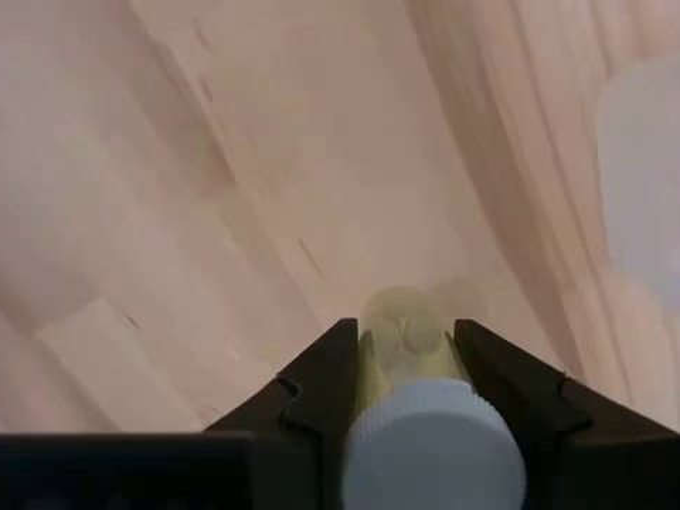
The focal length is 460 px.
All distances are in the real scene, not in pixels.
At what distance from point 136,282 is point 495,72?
0.712 feet

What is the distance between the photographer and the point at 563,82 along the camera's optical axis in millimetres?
234

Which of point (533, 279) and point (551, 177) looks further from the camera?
point (533, 279)

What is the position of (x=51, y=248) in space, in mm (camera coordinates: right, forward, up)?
(-145, 239, 3)

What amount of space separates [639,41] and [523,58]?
0.066 meters

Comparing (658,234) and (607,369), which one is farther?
(607,369)

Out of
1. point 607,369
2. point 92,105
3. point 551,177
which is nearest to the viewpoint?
point 92,105

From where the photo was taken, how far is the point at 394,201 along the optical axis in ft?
0.813

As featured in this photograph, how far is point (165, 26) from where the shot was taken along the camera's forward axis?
21.0cm

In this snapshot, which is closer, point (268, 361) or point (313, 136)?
point (313, 136)

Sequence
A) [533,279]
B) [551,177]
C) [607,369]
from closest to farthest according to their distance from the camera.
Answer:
[551,177], [533,279], [607,369]

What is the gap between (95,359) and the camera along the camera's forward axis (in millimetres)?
261

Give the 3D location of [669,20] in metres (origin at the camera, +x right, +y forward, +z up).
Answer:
(0.174, 0.228, 0.124)

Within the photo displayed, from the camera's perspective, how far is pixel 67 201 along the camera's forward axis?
232 mm

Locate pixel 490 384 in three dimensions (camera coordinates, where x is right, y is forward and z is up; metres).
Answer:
(0.027, 0.080, -0.023)

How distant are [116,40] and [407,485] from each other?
0.224 metres

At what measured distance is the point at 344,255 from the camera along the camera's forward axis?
255 millimetres

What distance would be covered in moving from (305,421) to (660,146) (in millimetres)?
283

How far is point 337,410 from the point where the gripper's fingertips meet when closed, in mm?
43

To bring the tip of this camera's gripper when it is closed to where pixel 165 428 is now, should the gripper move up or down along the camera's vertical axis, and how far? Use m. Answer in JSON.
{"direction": "down", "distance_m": 0.086}

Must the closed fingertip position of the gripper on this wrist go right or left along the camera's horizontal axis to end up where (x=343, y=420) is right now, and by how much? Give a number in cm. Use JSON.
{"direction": "left", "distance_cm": 1.7}

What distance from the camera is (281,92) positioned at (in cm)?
22.4

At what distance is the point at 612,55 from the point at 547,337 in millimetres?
170

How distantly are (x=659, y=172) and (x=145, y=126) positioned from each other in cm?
28.4

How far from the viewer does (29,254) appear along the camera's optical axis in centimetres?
23.9

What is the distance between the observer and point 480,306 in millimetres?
276

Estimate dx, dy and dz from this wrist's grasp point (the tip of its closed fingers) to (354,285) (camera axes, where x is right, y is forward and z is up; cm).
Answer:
(-0.9, 15.4, 0.1)
